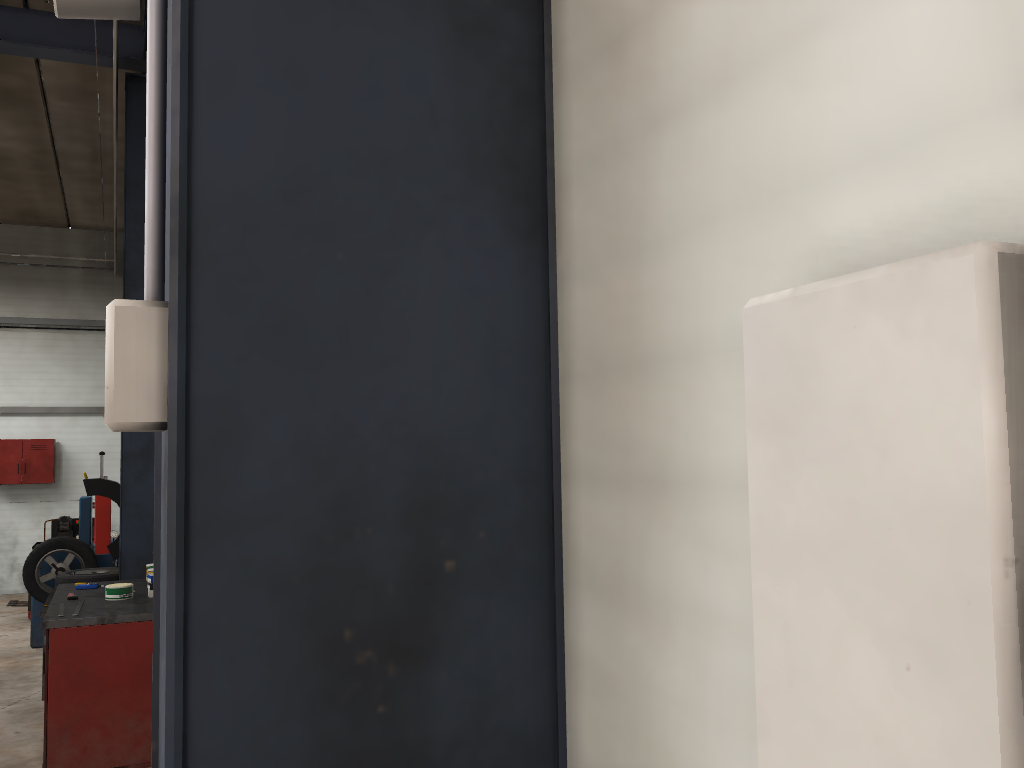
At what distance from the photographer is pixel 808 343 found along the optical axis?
0.455 meters

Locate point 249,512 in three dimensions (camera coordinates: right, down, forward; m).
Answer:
(-0.203, 0.100, 0.718)

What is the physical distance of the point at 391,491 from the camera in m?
0.763

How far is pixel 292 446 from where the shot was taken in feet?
2.410

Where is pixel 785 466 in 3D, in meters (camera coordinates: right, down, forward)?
(0.139, 0.042, 0.469)

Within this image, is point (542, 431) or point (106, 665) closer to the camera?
point (542, 431)

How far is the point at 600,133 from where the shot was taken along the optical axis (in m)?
0.759

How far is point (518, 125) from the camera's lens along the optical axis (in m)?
0.834

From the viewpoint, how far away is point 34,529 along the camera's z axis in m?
11.554

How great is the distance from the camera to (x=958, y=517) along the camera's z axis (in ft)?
1.223

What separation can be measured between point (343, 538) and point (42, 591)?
812.4 cm

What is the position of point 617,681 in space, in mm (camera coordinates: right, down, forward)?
(82, 232, 722)

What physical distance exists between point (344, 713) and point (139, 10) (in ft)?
2.066

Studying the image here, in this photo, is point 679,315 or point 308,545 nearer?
point 679,315

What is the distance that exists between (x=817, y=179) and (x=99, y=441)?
12.674m

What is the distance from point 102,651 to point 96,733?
0.388 metres

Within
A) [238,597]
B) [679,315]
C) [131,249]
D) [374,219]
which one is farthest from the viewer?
[131,249]

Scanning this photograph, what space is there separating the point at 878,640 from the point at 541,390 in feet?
1.470

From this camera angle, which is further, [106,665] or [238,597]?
[106,665]

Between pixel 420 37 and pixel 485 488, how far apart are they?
39.4cm

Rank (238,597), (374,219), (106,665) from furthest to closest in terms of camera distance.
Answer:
(106,665)
(374,219)
(238,597)

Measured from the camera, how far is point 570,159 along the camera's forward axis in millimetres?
808

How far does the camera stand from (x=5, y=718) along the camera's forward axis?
5925 millimetres
